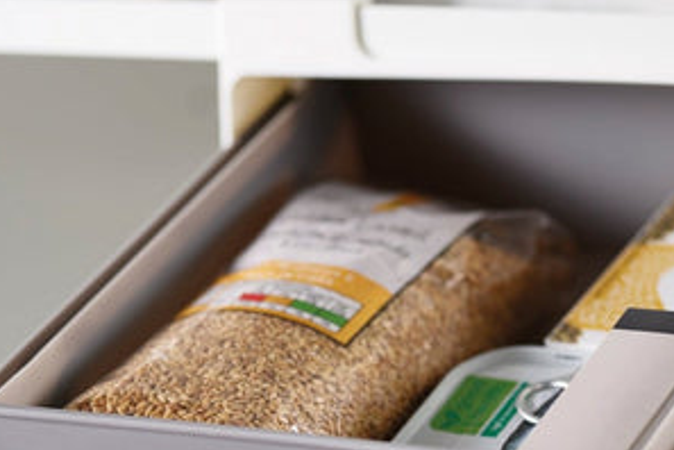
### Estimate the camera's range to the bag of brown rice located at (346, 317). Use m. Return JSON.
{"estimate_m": 0.962}

